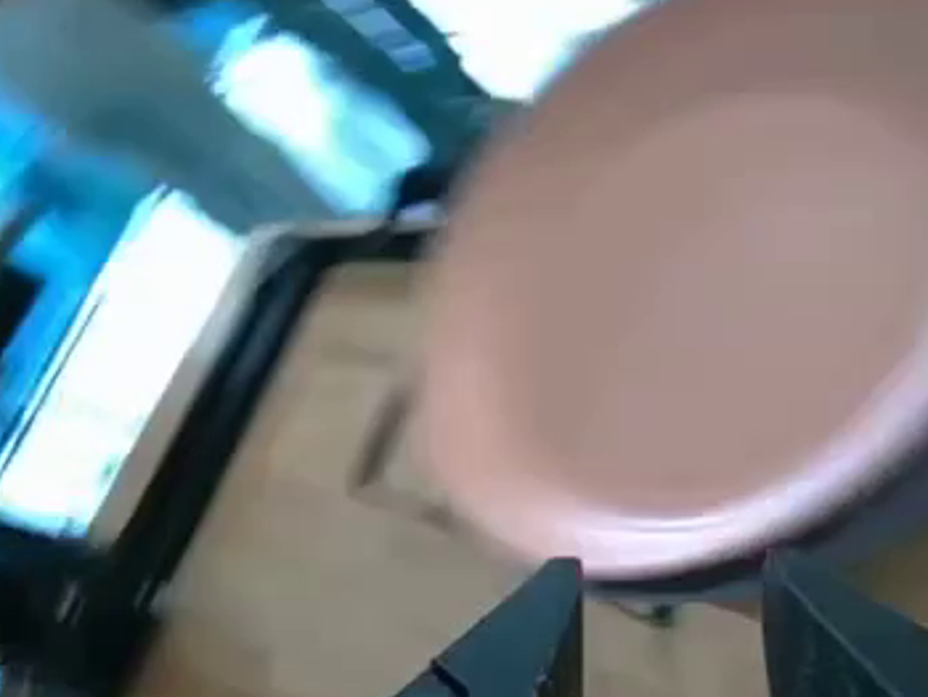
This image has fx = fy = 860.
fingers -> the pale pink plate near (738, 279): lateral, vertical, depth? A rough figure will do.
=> 3 cm right; 1 cm up; 15 cm forward
